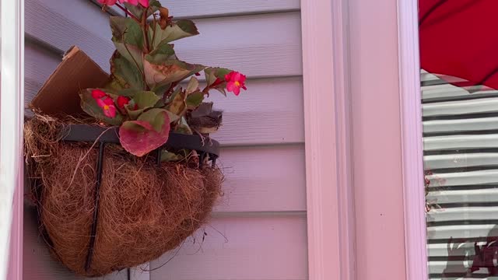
the cardboard piece distance to camera	1.74 m
measured depth of the hanging basket planter at [115, 195]	1.69 m
viewer distance to the point at [61, 187]	1.67 m
d(the hanging basket planter at [115, 195], the plant stem at [145, 30])	0.30 m
the plant stem at [145, 30] depth	1.73 m
